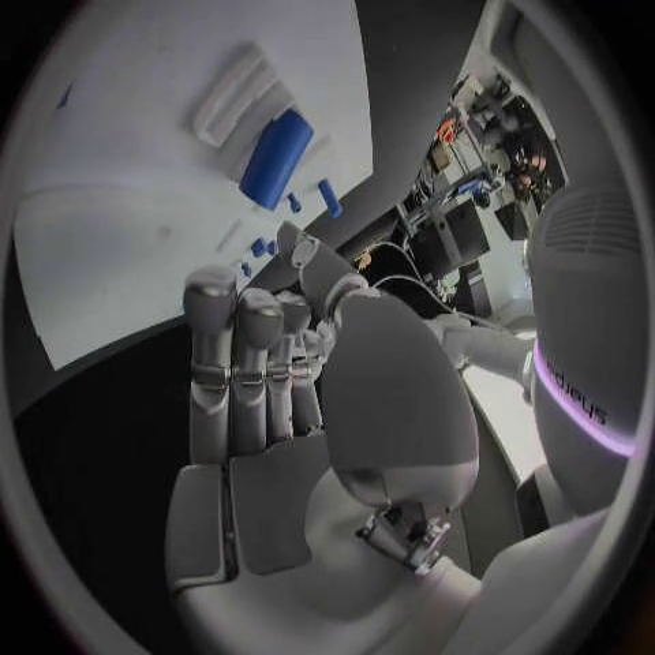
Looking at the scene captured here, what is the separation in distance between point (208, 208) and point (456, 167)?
3.402m

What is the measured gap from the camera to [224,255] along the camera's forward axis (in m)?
0.235

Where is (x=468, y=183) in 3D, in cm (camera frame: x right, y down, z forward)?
(85.7, -67.2, 74.6)

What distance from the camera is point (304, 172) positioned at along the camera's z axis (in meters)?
0.185

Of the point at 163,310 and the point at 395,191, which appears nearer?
the point at 163,310

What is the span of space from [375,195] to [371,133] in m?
0.242

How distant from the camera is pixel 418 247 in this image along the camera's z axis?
44.61 inches

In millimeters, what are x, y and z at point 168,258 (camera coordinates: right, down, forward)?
(-168, -59, 153)

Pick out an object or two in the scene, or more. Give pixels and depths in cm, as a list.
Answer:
- blue block (276, 156): 10.3 cm

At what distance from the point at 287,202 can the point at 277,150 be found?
12.6 centimetres

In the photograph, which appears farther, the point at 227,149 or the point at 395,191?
the point at 395,191

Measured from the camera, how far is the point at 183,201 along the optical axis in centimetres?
11.5

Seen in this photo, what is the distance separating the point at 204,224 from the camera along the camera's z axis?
156 millimetres

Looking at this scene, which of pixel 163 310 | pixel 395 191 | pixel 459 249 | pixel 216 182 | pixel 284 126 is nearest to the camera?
pixel 284 126

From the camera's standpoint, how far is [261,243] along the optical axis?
0.248 m

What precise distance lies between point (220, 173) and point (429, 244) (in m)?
1.267

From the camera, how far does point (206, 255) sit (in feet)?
0.672

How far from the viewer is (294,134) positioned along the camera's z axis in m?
0.096
